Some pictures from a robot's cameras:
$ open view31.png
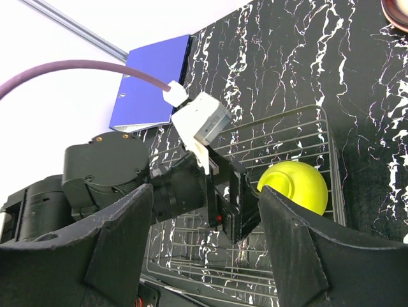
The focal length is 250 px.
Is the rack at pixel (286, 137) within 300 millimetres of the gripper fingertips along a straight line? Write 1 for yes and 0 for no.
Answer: 0
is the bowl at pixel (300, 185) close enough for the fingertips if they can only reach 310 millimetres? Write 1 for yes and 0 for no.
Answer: 1
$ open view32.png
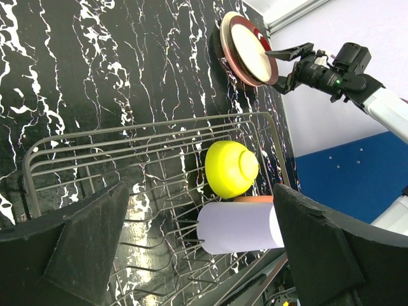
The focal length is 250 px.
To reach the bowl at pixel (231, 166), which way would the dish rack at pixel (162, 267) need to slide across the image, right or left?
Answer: right
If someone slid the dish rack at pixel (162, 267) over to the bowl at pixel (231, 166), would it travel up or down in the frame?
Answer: up
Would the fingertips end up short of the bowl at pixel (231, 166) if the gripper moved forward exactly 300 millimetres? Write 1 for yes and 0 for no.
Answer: 0
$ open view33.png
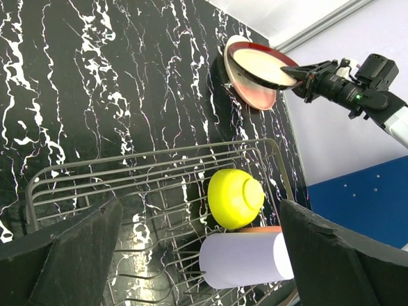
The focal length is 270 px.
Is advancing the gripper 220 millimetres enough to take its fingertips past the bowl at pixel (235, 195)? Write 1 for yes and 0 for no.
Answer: 1
